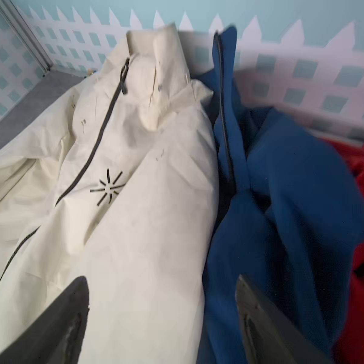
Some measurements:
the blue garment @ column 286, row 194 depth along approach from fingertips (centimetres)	5.7
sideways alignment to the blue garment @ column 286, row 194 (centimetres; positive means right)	8.3
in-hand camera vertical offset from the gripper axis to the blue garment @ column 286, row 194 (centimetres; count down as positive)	-1.6
